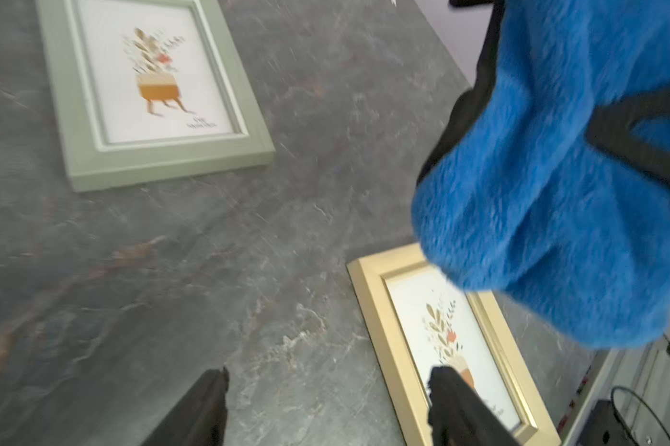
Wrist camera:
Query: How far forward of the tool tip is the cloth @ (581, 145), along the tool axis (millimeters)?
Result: 64 millimeters
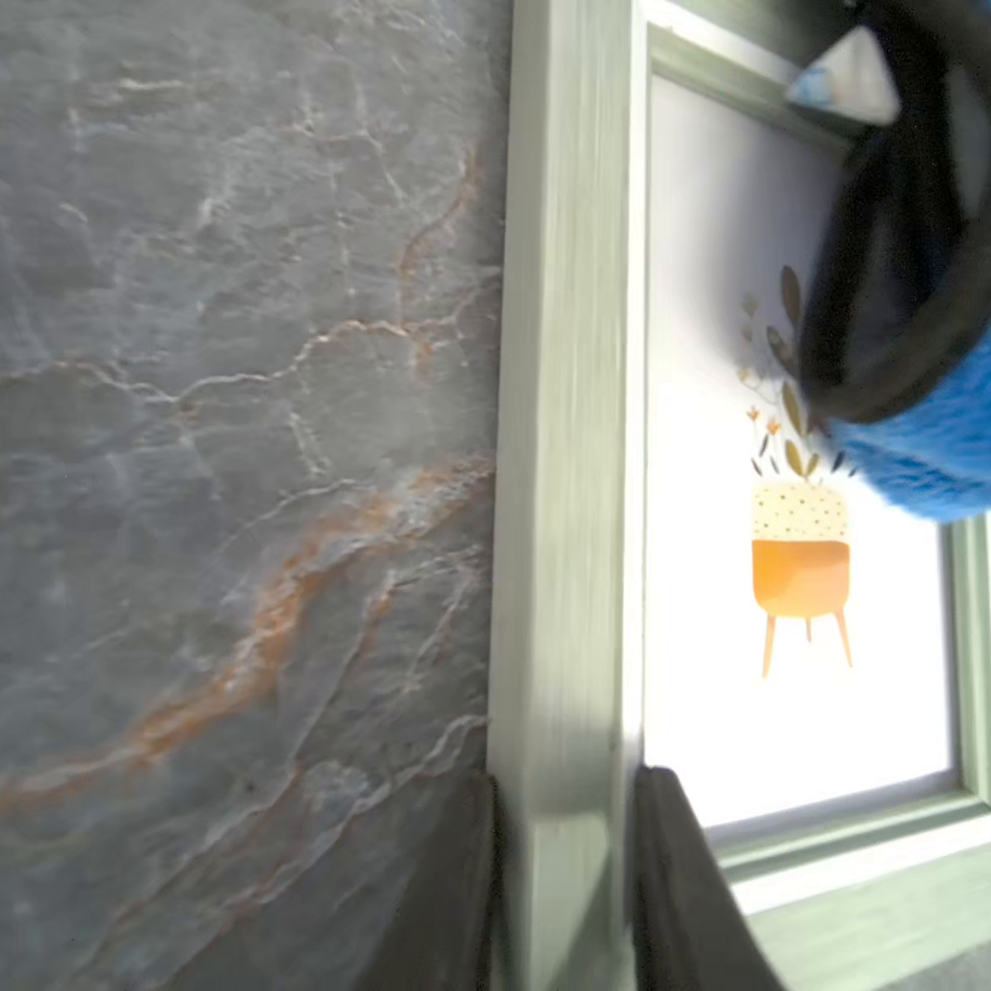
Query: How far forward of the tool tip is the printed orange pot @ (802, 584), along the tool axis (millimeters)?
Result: 43 millimeters
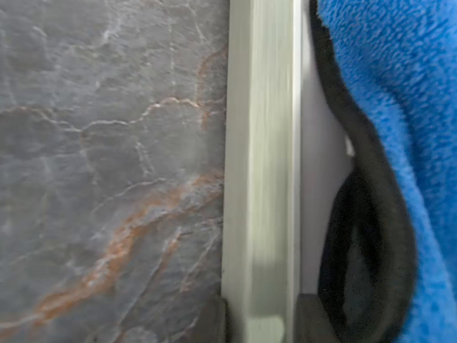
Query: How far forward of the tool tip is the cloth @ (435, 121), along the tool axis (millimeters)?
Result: 21 millimeters
